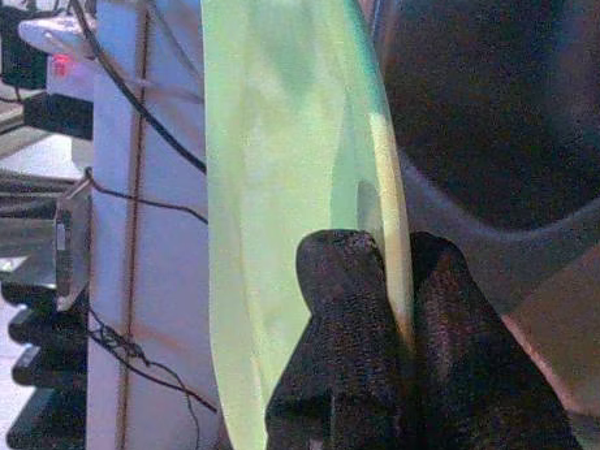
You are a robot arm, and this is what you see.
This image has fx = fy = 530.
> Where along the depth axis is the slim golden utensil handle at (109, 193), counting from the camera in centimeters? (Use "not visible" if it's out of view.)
not visible
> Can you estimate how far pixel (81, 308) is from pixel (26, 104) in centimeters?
22.2 centimetres
